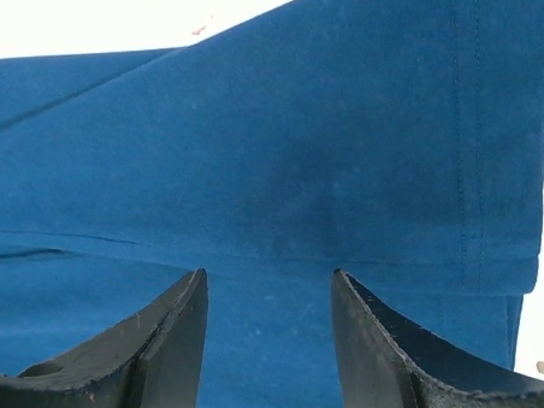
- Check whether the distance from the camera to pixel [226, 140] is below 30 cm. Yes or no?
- Yes.
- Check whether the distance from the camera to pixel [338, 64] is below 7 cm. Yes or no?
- No.
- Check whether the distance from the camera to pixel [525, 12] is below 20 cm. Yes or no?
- Yes.
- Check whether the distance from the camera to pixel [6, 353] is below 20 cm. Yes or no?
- No.
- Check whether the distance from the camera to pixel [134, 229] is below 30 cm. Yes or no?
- Yes.
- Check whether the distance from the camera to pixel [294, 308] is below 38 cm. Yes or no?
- Yes.
